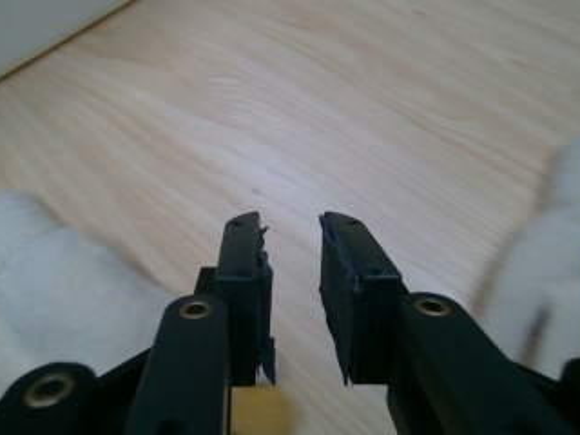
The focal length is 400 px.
Input: please estimate depth for the surface at <365, 116>
A: 0.24 metres B: 0.11 metres
Output: A
Input: Compare the surface at <116, 390> with the surface at <53, 38>: which one is closer to the camera?
A: the surface at <116, 390> B: the surface at <53, 38>
Output: A
Input: The surface at <89, 252> is how far from the camera?
A: 0.08 metres B: 0.19 metres C: 0.12 metres
Output: B
Input: How far back from the lens is the surface at <207, 160>?
A: 0.66 metres B: 0.13 metres C: 0.39 metres D: 0.23 metres
Output: D
Input: quick q: the surface at <348, 129> under 0.54 metres from the cam?
A: No B: Yes
Output: B
